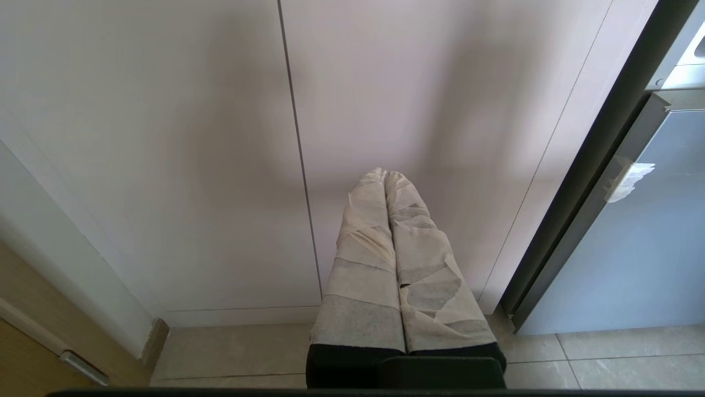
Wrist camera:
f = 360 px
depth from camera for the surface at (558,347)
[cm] 104.9
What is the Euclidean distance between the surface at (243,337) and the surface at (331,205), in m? 0.561
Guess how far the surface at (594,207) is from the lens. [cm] 69.3
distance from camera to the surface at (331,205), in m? 0.748
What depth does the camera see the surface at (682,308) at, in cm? 97.6
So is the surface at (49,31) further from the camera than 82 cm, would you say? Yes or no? No
